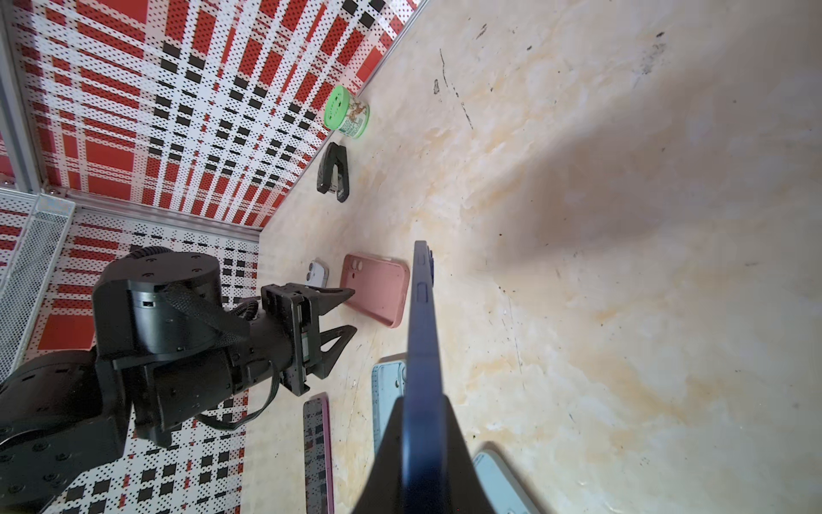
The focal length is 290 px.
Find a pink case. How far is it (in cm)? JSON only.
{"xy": [378, 289], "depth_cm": 39.3}
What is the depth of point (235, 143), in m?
0.659
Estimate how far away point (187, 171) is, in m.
0.695
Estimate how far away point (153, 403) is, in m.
0.208
